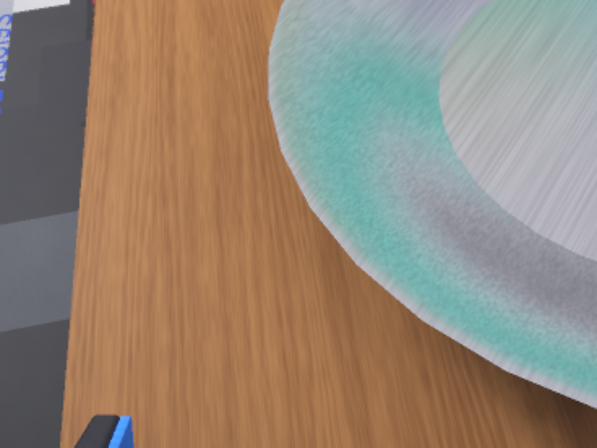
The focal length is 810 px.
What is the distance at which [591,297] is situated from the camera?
19.7cm

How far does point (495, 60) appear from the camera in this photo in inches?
10.18

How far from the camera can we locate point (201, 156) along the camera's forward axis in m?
0.250

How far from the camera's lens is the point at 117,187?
0.806 feet

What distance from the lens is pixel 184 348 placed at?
0.690ft

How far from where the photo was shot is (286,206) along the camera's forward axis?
0.771ft
